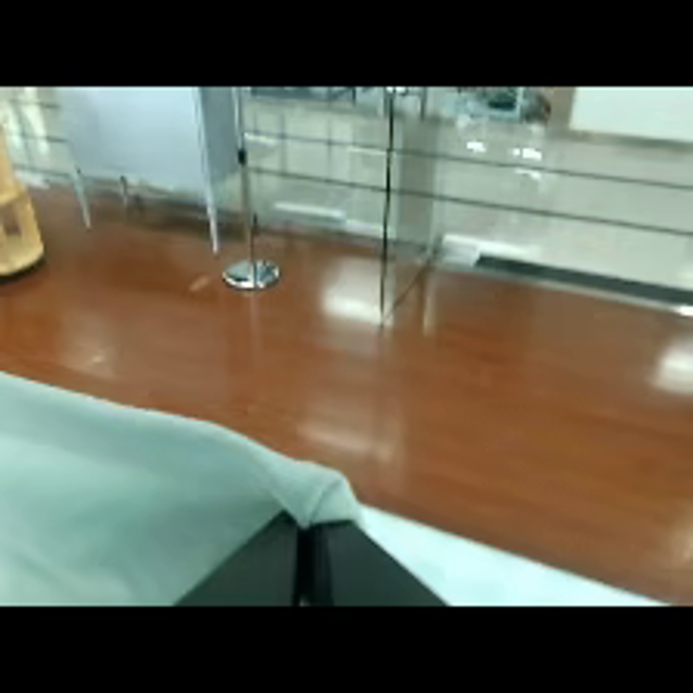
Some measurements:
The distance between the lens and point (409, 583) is 6 inches.
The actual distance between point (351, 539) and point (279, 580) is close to 1 inch.
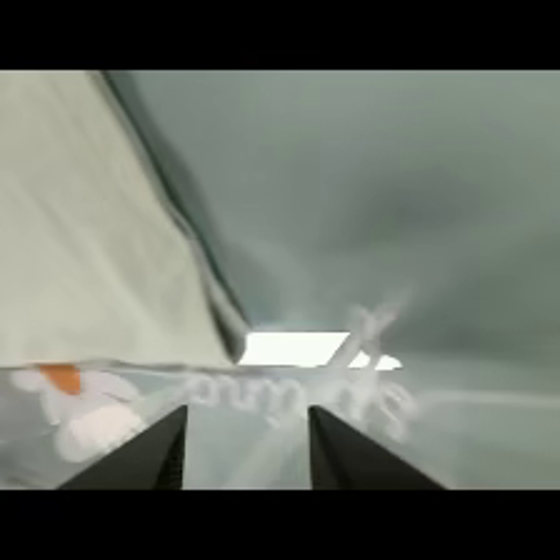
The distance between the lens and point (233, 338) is 8 inches.
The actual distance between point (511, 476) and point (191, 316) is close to 5 inches.
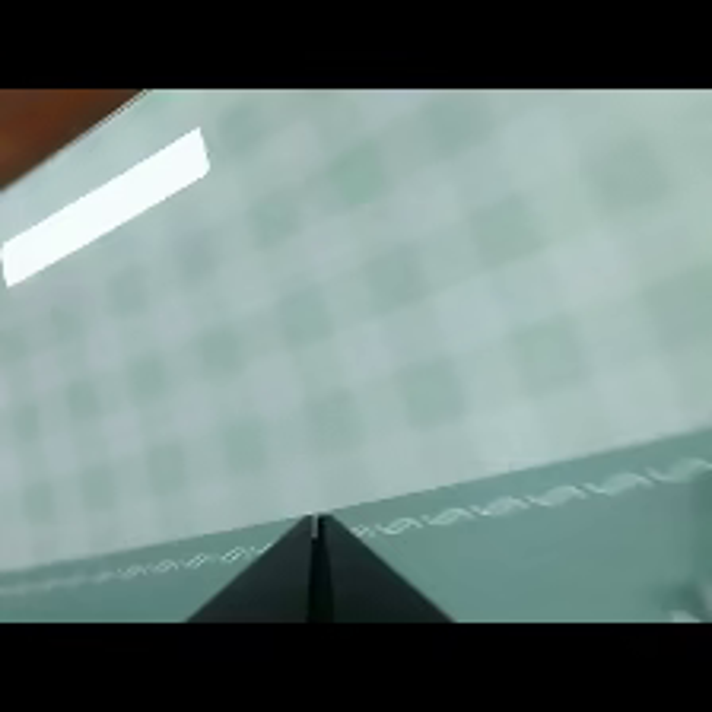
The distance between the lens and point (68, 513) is 26 inches.
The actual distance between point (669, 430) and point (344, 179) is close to 11 inches.
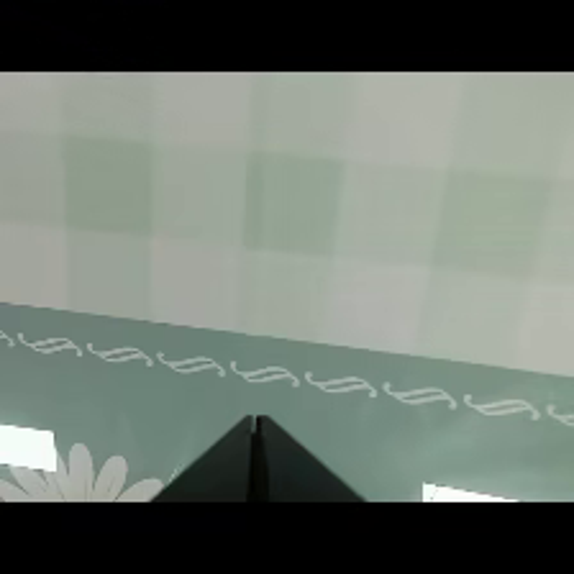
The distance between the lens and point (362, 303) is 11 inches.
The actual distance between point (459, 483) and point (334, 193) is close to 6 inches.
